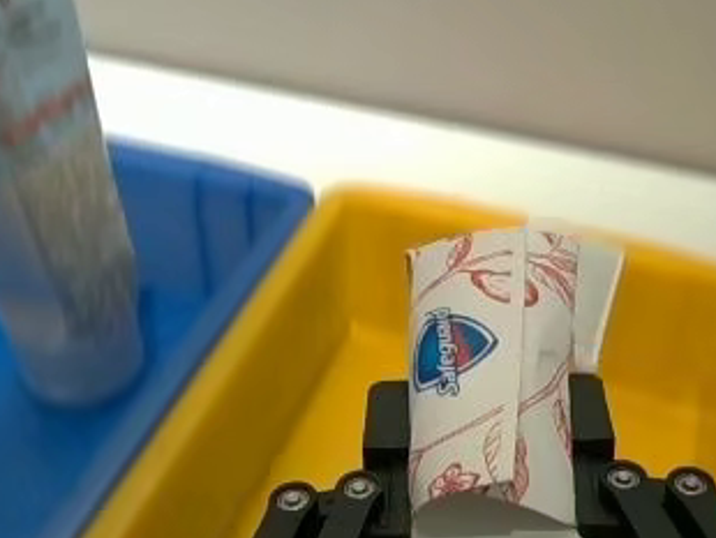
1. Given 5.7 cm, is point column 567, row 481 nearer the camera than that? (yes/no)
no
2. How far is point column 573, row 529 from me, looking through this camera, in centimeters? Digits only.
14.2
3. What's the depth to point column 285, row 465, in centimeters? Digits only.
34.9
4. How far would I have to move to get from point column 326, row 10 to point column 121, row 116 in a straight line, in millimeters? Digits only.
131
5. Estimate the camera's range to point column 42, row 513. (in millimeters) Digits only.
330
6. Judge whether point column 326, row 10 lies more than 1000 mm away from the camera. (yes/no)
no
